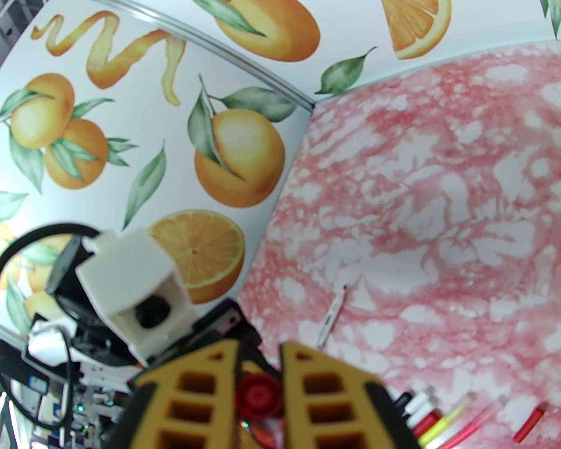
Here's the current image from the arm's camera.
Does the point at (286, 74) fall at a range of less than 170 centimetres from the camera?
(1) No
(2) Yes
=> 2
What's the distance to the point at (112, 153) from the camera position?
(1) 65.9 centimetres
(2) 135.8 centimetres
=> 1
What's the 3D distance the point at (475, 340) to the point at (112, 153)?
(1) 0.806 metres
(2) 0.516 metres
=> 1
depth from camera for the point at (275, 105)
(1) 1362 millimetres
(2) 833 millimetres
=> 2
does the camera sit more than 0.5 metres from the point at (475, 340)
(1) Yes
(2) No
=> 2
